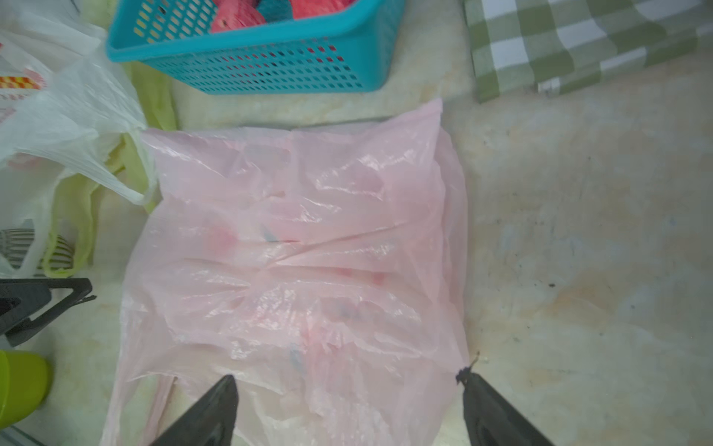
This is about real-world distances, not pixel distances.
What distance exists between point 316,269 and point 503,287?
0.15 m

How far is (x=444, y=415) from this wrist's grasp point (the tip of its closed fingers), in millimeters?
141

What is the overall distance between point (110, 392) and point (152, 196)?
0.843ft

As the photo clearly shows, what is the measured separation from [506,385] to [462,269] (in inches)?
3.18

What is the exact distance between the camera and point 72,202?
40.0 centimetres

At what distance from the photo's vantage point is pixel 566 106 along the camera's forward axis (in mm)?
193

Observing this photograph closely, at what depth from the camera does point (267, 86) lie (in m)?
0.29

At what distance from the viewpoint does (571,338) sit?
0.17m

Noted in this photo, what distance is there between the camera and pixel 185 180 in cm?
26.4

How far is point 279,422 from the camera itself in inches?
8.74

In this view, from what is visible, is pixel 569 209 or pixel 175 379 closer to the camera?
pixel 569 209

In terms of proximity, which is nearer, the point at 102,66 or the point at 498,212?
the point at 498,212

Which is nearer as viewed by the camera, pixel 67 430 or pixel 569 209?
pixel 569 209

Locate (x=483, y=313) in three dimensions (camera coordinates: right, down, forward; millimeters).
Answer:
(101, 56, 192)

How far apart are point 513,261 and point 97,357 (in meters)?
0.55

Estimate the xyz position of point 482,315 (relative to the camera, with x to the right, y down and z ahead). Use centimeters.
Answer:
(10.1, 5.7, 19.2)

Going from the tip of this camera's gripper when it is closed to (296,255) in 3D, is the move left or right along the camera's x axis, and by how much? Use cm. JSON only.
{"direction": "left", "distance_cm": 5.3}

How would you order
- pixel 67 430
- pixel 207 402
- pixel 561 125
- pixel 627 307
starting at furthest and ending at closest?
pixel 67 430 → pixel 561 125 → pixel 627 307 → pixel 207 402

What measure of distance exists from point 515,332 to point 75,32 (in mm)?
592

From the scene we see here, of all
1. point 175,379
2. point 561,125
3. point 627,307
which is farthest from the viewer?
point 175,379

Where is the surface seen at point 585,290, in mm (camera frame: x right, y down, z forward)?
(161, 35, 172)

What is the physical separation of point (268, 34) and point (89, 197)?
1.433ft

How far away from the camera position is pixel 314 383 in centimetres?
21.5

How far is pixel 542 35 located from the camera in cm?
19.5

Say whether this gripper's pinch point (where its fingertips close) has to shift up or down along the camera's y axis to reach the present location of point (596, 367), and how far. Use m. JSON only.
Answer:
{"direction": "down", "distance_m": 0.030}

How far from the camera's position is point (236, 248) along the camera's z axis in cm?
25.8

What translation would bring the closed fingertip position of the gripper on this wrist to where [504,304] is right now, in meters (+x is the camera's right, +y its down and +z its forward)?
(0.115, -0.002, 0.093)
